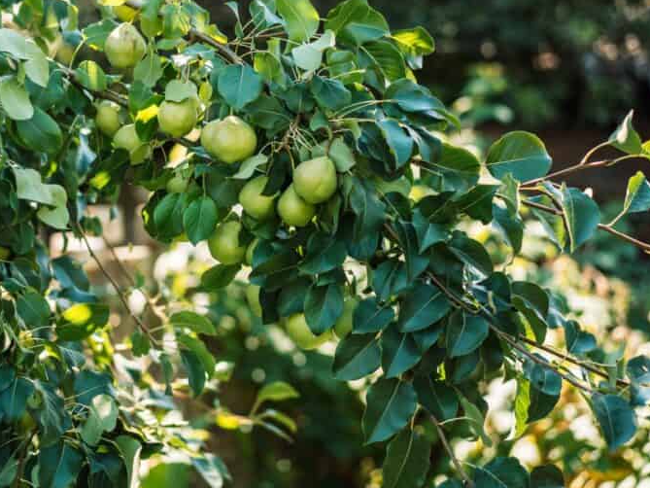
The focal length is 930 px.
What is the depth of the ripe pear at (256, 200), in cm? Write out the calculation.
Endpoints: (259, 175), (259, 220)
Actual size ≈ 4.8 cm
Apparent size = 220 - 175 = 45 px
Depth = focal length · actual size / apparent size = 930 · 4.8 / 45 = 99.2 cm
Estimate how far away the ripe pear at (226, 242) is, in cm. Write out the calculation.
Endpoints: (229, 219), (228, 264)
Actual size ≈ 5.2 cm
Apparent size = √((229 - 228)² + (264 - 219)²) = 45 px
Depth = focal length · actual size / apparent size = 930 · 5.2 / 45 = 107.5 cm
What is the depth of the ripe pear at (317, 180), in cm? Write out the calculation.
Endpoints: (316, 157), (316, 205)
Actual size ≈ 4.8 cm
Apparent size = 205 - 157 = 48 px
Depth = focal length · actual size / apparent size = 930 · 4.8 / 48 = 93.0 cm
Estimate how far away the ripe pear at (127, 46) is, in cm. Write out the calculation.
Endpoints: (107, 60), (142, 35)
Actual size ≈ 4.9 cm
Apparent size = √((142 - 107)² + (60 - 35)²) = 43 px
Depth = focal length · actual size / apparent size = 930 · 4.9 / 43 = 106.0 cm
